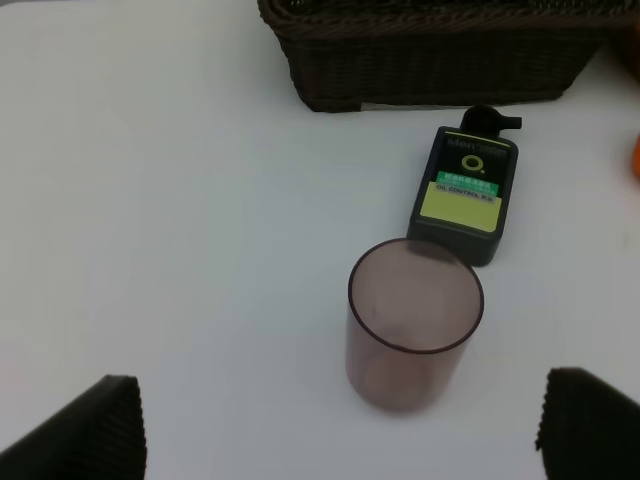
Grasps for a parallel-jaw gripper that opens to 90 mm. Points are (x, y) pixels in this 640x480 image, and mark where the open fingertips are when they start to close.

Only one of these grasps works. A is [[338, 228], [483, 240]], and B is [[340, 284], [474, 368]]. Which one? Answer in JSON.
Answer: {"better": "B", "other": "misses"}

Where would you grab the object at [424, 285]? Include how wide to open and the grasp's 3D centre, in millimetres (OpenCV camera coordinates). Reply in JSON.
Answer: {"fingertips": [[329, 294], [492, 341]], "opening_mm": 90, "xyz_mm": [45, 39, 328]}

